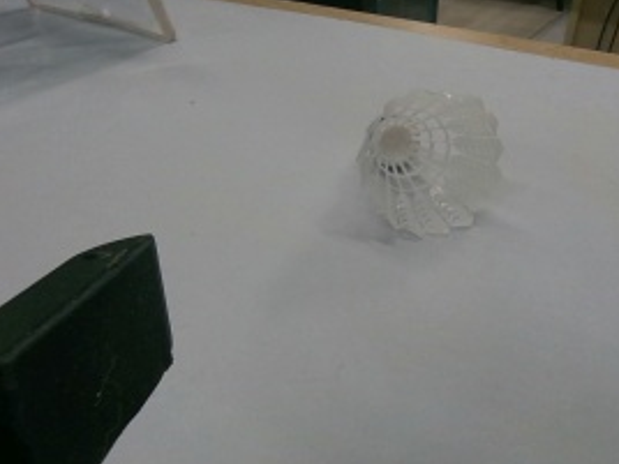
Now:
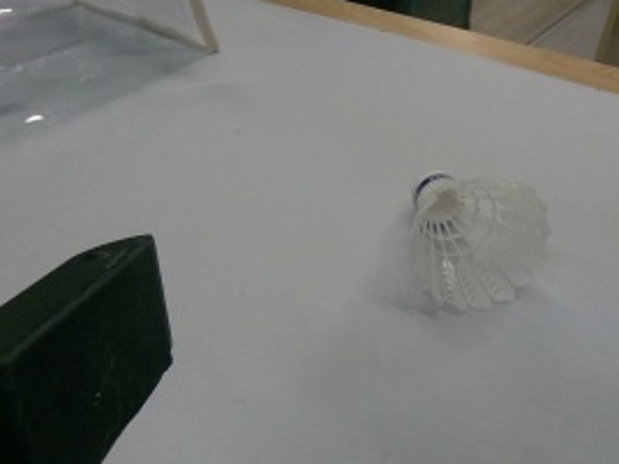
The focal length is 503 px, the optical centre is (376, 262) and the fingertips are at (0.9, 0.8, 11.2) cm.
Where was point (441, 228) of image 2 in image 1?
[397, 169]
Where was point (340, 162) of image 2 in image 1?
[296, 122]
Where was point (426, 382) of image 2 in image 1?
[382, 300]
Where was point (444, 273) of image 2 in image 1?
[400, 206]
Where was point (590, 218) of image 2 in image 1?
[547, 156]
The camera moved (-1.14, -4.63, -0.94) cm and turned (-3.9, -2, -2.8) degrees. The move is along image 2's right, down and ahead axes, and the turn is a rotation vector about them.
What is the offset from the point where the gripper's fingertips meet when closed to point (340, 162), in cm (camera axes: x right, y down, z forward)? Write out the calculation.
Match in image 1: (296, 122)
Lens distortion: small
With the camera's turn undone = (296, 122) rotated by (3.9, 2, 2.8) degrees = (320, 82)
Parallax in y = 82 − 162 = -80 px
Pixels from centre = 82 − 262 = -180 px
Depth = (focal length × move down − pixels from centre × move ahead) / parallax = (503 × (-4.63) − (-180) × (-0.94)) / (-80) = (-2328.89 − 169.2) / (-80) = -2498.09 / (-80) = 31.2 cm
Right of the camera = (x − centre x) × depth / focal length = (340 − 376) × 31.2 / 503 = -2.2 cm
Down from the camera = (y − centre y) × depth / focal length = (162 − 262) × 31.2 / 503 = -6.2 cm
Offset = (right, down, depth) − fingertips = (-2.2, -6.2, 31.2) − (0.9, 0.8, 11.2) = (-3.1, -7.0, 20.0) cm
Would closing now pinch that exact spot? no
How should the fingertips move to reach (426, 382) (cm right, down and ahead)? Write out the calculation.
Match in image 1: (382, 300)
Lens distortion: small
With the camera's turn undone = (382, 300) rotated by (3.9, 2, 2.8) degrees = (399, 266)
Parallax in y = 266 − 382 = -116 px
Pixels from centre = 266 − 262 = 4 px
Depth = (focal length × move down − pixels from centre × move ahead) / parallax = (503 × (-4.63) − 4 × (-0.94)) / (-116) = (-2328.89 − (-3.76)) / (-116) = -2325.13 / (-116) = 20.0 cm
Right of the camera = (x − centre x) × depth / focal length = (426 − 376) × 20.0 / 503 = 2.0 cm
Down from the camera = (y − centre y) × depth / focal length = (382 − 262) × 20.0 / 503 = 4.8 cm
Offset = (right, down, depth) − fingertips = (2.0, 4.8, 20.0) − (0.9, 0.8, 11.2) = (1.1, 4.0, 8.8) cm
Would closing now pinch that exact spot? no
